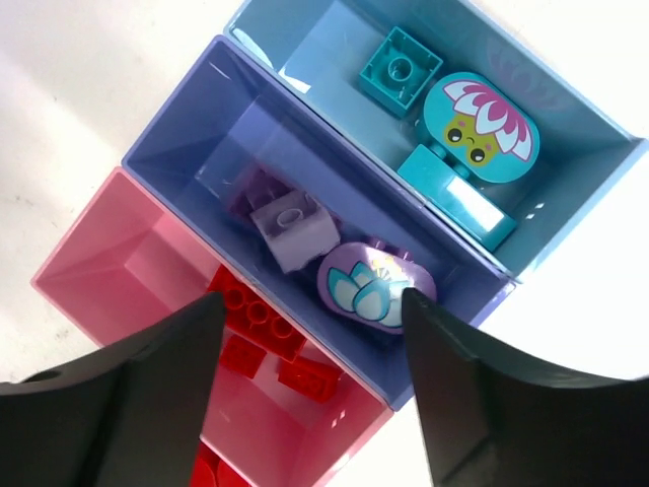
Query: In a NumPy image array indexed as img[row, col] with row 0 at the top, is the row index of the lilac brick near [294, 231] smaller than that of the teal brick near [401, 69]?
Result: no
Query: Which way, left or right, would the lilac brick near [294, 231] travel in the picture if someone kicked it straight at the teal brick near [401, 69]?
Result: right
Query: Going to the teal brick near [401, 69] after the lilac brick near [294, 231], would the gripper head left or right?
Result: right
